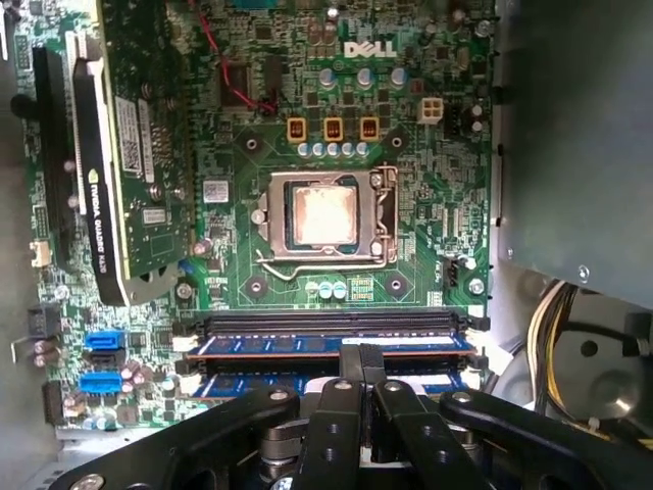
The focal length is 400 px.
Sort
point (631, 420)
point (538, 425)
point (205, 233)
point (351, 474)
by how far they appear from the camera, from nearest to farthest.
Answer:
point (351, 474) → point (538, 425) → point (205, 233) → point (631, 420)

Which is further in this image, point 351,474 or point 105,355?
point 105,355

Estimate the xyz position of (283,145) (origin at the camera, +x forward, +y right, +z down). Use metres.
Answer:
(0.208, -0.023, -0.054)

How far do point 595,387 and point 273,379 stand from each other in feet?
0.62

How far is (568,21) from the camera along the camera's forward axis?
156mm

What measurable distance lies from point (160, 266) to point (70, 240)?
7.8 cm

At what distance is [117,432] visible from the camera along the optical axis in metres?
0.24

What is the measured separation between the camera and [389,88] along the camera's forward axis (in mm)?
205

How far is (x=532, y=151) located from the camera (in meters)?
0.19

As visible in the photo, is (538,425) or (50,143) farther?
(50,143)

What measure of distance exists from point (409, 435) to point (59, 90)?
0.22 m

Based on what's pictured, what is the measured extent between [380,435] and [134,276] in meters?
0.10

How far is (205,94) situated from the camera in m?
0.21

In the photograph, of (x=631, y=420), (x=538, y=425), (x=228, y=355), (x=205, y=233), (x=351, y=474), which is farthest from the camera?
(x=631, y=420)

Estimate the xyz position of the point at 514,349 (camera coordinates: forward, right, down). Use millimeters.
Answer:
(225, 105, 56)

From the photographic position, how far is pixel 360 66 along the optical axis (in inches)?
8.03

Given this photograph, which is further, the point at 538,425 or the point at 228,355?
the point at 228,355

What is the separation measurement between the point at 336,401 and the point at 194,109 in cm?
16.6

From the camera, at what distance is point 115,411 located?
0.23m

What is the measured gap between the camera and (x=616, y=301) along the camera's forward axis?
228 mm

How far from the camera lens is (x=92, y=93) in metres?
0.14

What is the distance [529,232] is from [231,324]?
15.7 cm

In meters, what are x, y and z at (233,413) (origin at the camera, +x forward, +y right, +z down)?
(0.102, -0.024, 0.042)
